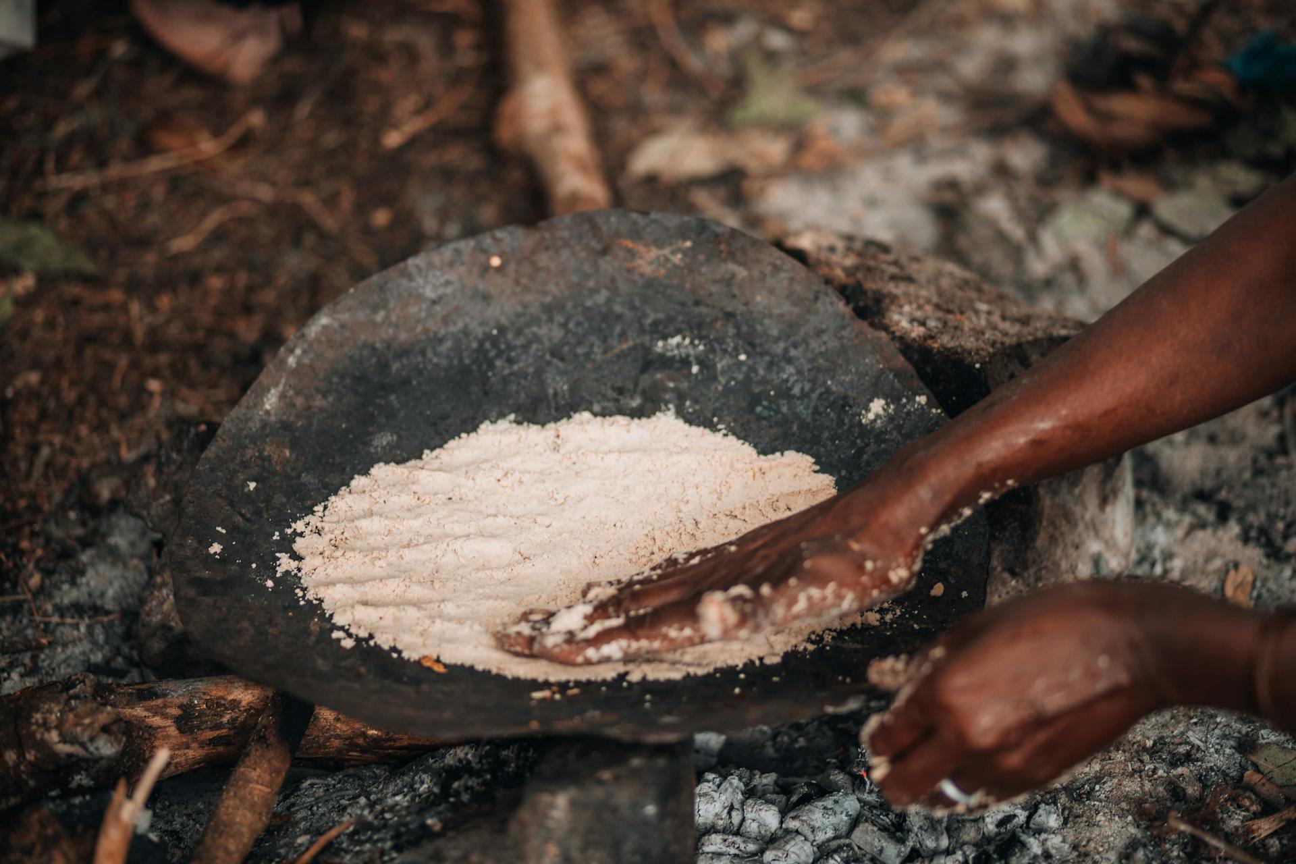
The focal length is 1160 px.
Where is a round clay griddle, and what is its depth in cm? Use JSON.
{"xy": [538, 373], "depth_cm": 46.7}
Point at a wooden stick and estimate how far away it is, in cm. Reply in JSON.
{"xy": [158, 160], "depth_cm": 70.3}
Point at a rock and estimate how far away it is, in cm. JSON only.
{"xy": [963, 376], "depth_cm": 47.2}
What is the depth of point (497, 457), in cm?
44.5
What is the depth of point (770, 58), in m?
0.835
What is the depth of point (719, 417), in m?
0.458
